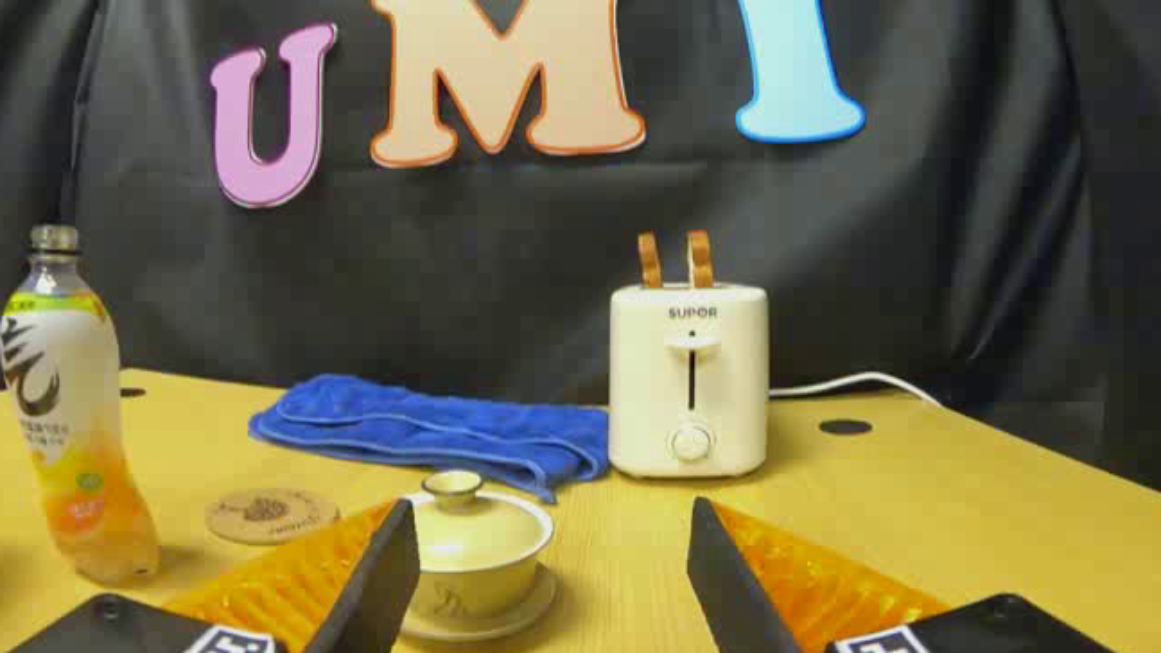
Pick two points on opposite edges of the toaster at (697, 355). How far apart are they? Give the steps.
True span ≈ 13.3 cm
Edge pixels: (609, 355), (768, 355)
Apparent span = 768 - 609 = 159 px
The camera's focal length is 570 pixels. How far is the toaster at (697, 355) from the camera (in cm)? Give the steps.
Depth = focal length × true span / apparent span = 570 × 13.3 / 159 = 47.7 cm
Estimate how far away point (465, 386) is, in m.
0.80
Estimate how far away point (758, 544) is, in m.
0.12
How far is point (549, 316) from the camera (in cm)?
78.5
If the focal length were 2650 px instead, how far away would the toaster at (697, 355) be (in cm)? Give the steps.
Depth = focal length × true span / apparent span = 2650 × 13.3 / 159 = 221.7 cm
